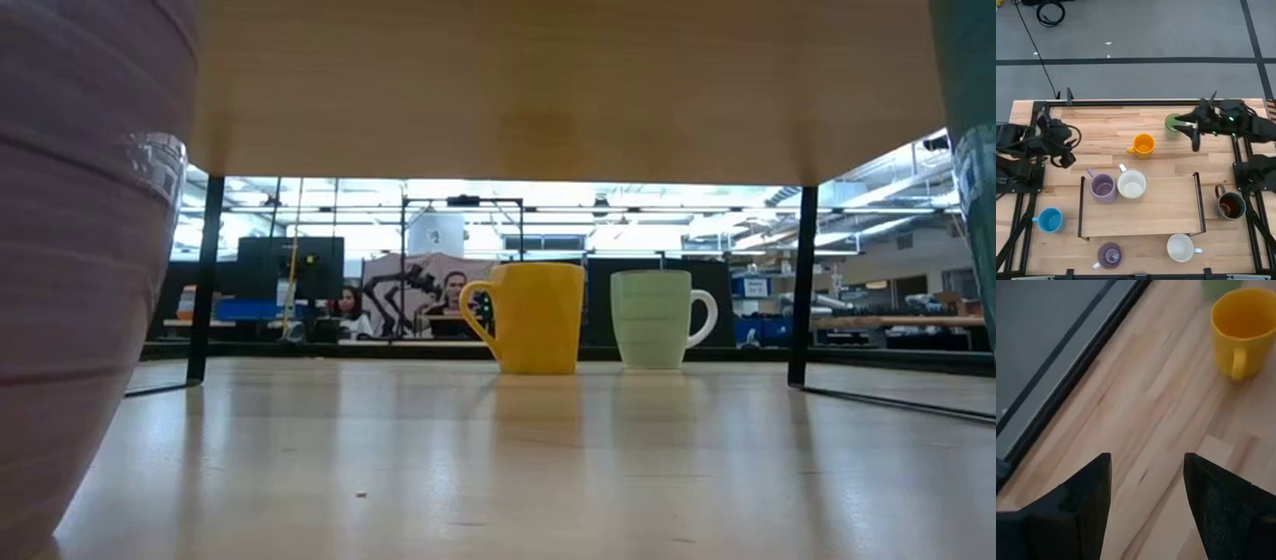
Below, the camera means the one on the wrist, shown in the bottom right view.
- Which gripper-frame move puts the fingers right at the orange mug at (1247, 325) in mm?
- 161 mm right, 64 mm up and 292 mm forward
